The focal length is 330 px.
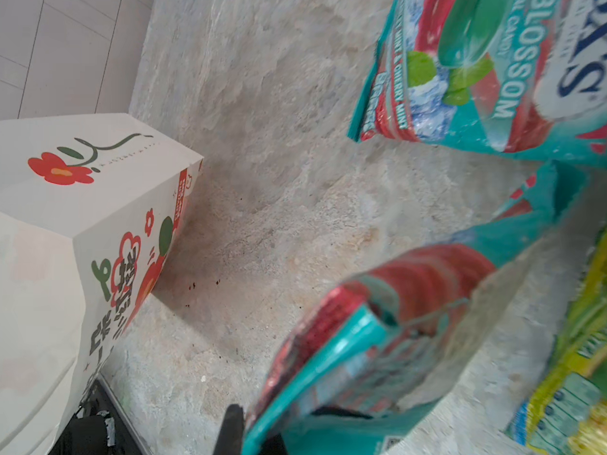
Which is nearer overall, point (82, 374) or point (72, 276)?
point (72, 276)

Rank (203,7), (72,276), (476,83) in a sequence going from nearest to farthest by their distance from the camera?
(72,276) → (476,83) → (203,7)

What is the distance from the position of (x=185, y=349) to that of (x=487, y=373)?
0.308 m

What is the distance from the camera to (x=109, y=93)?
2.048 ft

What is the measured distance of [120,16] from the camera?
24.25 inches

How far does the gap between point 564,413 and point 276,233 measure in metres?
0.224

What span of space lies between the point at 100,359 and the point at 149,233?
96mm

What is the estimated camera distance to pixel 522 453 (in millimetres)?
193

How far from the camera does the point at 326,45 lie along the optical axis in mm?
325

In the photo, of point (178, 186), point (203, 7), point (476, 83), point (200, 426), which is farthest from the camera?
point (203, 7)

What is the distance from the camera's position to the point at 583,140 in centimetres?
18.1

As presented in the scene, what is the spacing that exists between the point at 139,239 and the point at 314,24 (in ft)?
0.858

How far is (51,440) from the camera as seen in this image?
0.185 meters

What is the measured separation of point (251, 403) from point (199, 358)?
0.091 metres

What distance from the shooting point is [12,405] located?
17.1 centimetres

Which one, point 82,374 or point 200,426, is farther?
point 200,426

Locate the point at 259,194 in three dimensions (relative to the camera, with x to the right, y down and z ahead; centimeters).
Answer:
(-5.0, -3.2, 34.5)

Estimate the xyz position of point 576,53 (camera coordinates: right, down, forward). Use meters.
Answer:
(0.130, -0.080, 0.188)

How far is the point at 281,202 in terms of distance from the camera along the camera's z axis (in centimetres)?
32.4

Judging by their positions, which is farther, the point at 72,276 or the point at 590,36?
the point at 590,36

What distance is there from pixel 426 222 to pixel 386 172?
0.048 m

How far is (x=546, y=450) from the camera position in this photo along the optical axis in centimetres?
17.2

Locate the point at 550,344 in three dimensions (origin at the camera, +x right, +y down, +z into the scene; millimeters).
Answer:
(128, 58, 196)
